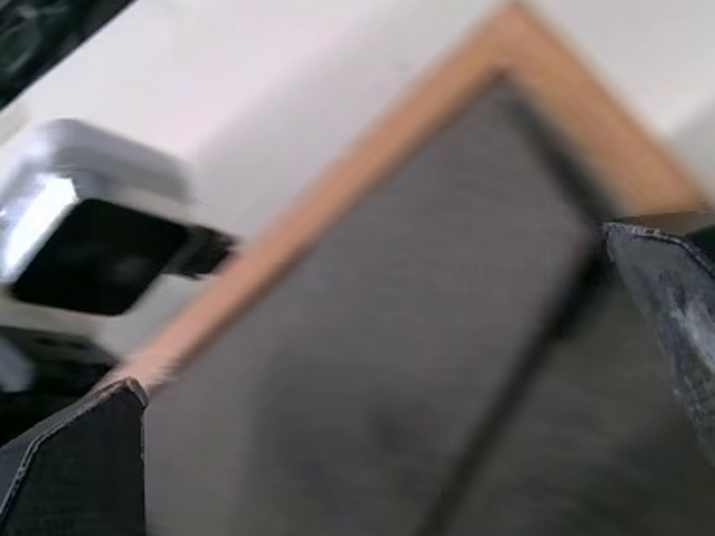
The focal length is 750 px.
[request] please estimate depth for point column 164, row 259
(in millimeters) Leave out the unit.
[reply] 209
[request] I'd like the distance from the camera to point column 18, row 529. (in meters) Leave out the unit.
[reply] 0.07
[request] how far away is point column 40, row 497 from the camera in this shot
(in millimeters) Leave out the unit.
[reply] 76
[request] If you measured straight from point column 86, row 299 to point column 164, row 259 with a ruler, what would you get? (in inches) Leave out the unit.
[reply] 1
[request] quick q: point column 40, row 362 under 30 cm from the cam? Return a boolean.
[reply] True
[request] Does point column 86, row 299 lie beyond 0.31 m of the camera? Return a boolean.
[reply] False
